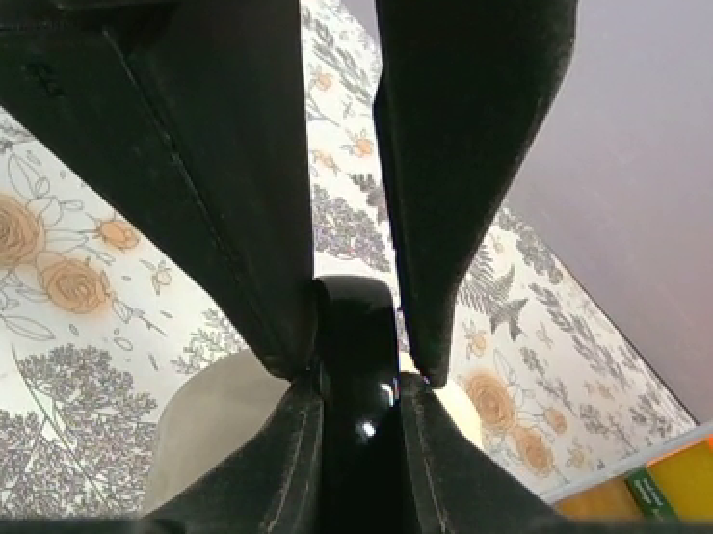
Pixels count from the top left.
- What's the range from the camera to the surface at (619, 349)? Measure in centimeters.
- 57.9 centimeters
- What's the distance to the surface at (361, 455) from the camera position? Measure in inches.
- 4.7 inches
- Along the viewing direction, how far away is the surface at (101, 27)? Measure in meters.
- 0.089 meters
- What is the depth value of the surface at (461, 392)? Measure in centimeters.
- 44.0 centimeters
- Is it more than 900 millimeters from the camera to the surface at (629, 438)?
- nope
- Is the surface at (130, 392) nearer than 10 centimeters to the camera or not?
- nope
